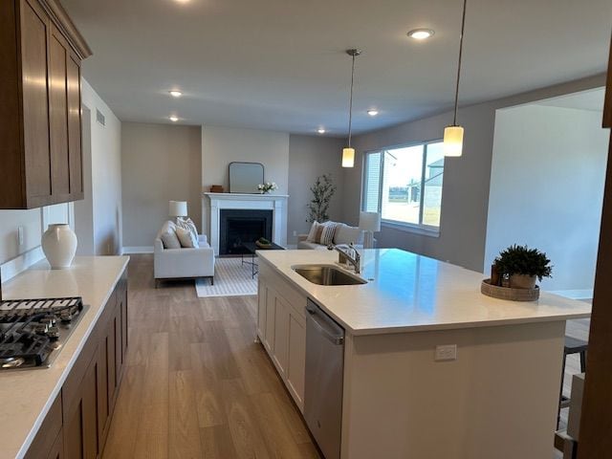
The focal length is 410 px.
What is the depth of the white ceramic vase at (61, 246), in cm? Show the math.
Edges: (59, 223), (59, 269)
Actual span ≈ 30.8 cm
Span in pixels = 269 − 223 = 46 px
Distance = focal length × actual span ÷ span in pixels = 410 × 30.8 ÷ 46 = 274.5 cm
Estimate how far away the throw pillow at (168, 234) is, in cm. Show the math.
Edges: (167, 221), (175, 249)
Actual span ≈ 40.1 cm
Span in pixels = √((175 − 167)² + (249 − 221)²) = 29 px
Distance = focal length × actual span ÷ span in pixels = 410 × 40.1 ÷ 29 = 566.9 cm
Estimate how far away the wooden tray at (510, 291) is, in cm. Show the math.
Edges: (480, 287), (539, 295)
Actual span ≈ 32.4 cm
Span in pixels = √((539 − 480)² + (295 − 287)²) = 60 px
Distance = focal length × actual span ÷ span in pixels = 410 × 32.4 ÷ 60 = 221.4 cm
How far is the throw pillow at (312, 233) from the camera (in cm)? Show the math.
Edges: (316, 221), (310, 241)
Actual span ≈ 39.3 cm
Span in pixels = √((316 − 310)² + (241 − 221)²) = 21 px
Distance = focal length × actual span ÷ span in pixels = 410 × 39.3 ÷ 21 = 767.3 cm
